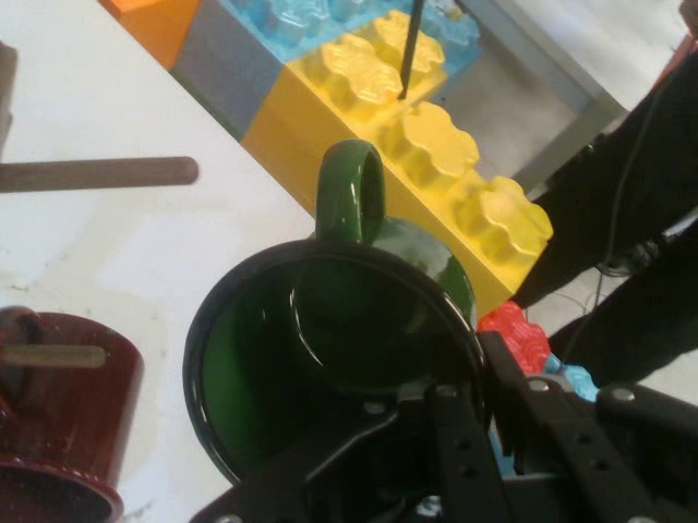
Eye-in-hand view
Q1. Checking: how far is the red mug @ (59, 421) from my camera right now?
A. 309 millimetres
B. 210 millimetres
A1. A

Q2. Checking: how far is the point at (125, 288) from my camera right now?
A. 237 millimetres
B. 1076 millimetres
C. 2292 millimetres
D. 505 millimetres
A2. D

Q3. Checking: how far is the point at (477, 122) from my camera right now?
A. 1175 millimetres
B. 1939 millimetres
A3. B

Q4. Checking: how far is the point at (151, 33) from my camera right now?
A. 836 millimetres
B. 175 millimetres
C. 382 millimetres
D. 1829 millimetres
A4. A

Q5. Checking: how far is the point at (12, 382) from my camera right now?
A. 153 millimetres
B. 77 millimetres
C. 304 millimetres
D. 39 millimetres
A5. C

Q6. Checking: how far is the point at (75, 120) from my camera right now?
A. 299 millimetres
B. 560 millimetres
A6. B

